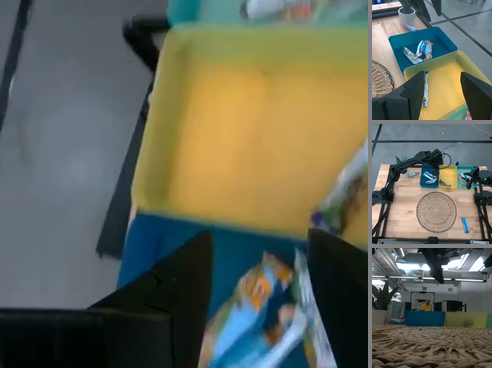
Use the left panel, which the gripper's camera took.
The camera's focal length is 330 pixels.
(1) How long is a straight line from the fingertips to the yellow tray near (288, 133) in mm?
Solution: Close to 260 mm.
